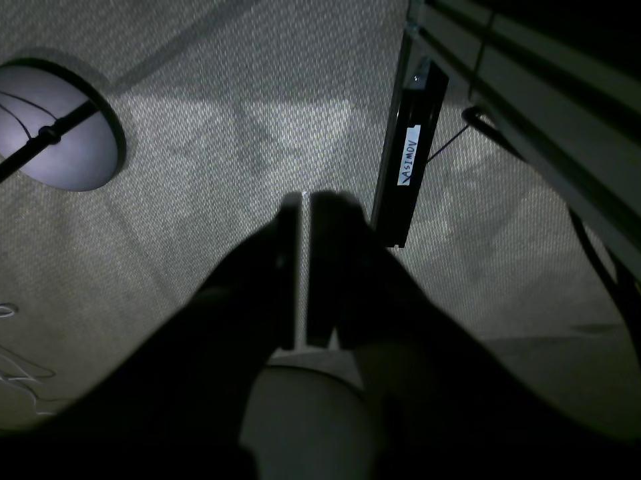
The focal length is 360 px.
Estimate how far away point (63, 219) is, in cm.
69.2
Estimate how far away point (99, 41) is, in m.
0.484
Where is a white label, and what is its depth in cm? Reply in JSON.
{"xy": [411, 153], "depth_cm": 56.0}
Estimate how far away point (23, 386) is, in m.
1.140
